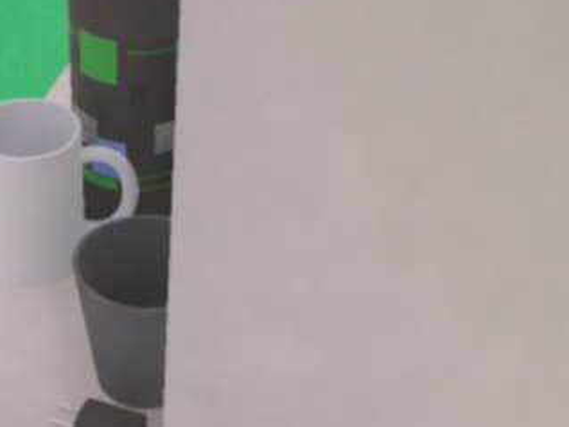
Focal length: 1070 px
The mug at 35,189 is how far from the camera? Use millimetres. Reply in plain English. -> Approximately 659 mm.
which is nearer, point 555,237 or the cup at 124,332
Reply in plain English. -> That's point 555,237.
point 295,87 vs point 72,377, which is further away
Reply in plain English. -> It's point 72,377.
